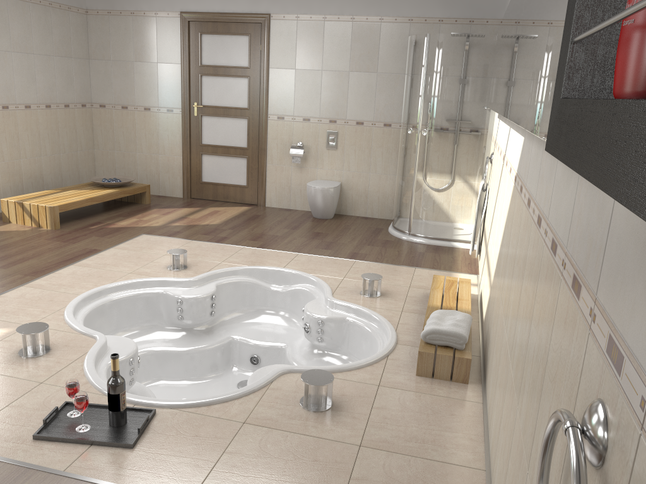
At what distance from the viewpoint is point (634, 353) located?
72cm

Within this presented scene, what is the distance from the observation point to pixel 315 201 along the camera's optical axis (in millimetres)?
5972

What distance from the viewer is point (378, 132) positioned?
20.0 feet

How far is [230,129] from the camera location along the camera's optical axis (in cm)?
653

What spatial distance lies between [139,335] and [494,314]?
246 centimetres

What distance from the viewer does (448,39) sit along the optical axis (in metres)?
4.88

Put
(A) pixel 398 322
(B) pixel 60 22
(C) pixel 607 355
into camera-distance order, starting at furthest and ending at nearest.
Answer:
(B) pixel 60 22, (A) pixel 398 322, (C) pixel 607 355

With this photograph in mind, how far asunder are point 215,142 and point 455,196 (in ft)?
9.75

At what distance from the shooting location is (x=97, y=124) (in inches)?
272

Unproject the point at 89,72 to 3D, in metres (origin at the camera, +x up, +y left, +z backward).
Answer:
(2.05, 2.82, -6.74)

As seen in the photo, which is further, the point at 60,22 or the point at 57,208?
the point at 60,22

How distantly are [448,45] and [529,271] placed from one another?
3678 mm

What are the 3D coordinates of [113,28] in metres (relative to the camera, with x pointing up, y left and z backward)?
(2.50, 2.45, -6.54)

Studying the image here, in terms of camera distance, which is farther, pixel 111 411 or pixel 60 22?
pixel 60 22

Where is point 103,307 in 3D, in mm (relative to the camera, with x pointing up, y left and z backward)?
(-432, 1450, -3701)

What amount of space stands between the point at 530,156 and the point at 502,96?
33.2 inches

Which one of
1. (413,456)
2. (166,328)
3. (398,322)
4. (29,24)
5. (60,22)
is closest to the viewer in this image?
(413,456)

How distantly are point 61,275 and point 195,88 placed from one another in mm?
3234

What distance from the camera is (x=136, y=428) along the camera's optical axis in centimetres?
227

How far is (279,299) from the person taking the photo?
4327 mm

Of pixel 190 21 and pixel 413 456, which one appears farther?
pixel 190 21

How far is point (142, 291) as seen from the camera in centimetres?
391

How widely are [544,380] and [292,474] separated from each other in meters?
1.13
